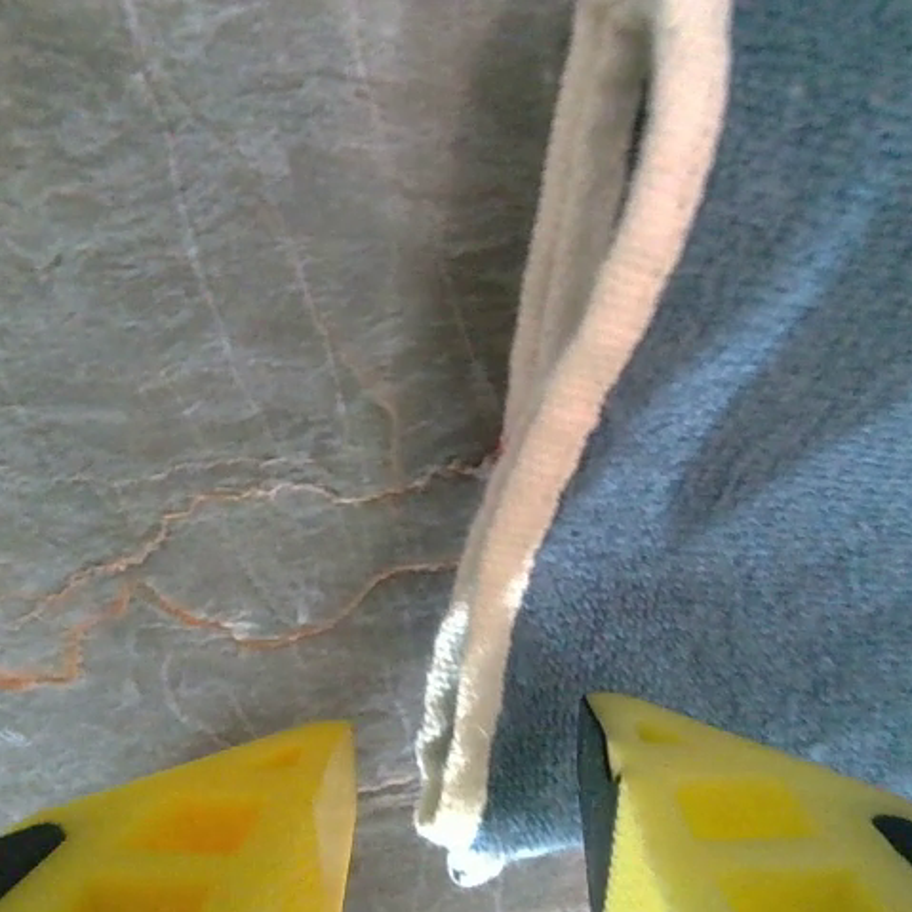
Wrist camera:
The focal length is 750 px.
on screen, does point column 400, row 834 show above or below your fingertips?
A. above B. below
B
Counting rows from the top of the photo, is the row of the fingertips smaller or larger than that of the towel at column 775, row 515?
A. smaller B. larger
B
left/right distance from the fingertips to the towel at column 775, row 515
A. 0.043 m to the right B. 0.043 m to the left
A
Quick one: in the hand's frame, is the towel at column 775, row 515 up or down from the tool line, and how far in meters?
0.020 m up
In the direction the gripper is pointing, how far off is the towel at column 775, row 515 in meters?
0.021 m
